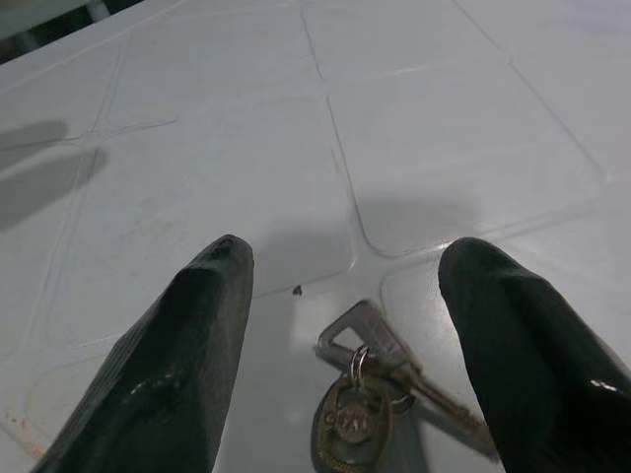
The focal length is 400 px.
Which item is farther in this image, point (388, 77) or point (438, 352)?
point (388, 77)

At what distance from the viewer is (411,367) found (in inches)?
4.54

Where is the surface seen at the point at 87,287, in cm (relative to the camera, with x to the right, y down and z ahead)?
(-7.9, 2.0, 14.0)

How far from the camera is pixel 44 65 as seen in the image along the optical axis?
0.236m

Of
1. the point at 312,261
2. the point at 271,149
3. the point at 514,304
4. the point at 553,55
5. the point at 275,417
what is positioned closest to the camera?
the point at 514,304

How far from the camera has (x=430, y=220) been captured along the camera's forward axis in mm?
155

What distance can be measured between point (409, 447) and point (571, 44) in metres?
0.248

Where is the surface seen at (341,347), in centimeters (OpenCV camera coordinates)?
(0.8, 3.5, 12.1)

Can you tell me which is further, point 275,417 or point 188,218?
point 188,218

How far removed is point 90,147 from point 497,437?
0.643ft

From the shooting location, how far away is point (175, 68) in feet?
0.754

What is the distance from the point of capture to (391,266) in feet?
0.462

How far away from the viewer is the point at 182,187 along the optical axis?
0.556ft

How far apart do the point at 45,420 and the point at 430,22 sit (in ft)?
0.925

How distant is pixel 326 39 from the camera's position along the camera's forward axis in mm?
247

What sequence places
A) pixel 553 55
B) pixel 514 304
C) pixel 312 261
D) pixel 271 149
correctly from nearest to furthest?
pixel 514 304 < pixel 312 261 < pixel 271 149 < pixel 553 55

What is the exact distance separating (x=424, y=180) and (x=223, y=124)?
0.327 feet

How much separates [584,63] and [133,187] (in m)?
0.245

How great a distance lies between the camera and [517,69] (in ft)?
0.727

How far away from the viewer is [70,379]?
0.121 meters

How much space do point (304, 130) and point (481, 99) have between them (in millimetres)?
93

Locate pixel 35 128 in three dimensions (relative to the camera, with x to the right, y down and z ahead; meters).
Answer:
(-0.138, -0.050, 0.198)

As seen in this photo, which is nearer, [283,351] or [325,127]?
[283,351]
